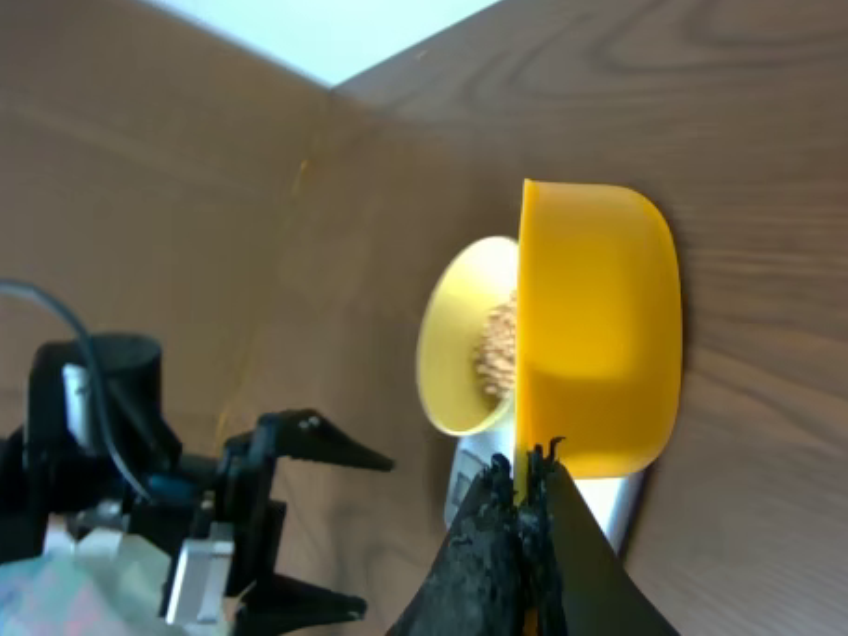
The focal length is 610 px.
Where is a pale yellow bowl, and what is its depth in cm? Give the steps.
Location: (478, 283)
Opposite edges: (462, 434), (469, 246)
Size in the image = sqrt((469 - 462)^2 + (434 - 246)^2) = 188 px
Physical size ≈ 11.7 cm
Distance = focal length * physical size / size in the image = 610 * 11.7 / 188 = 38.0 cm
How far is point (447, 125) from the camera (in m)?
0.65
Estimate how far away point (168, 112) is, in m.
0.92
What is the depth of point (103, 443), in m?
0.36
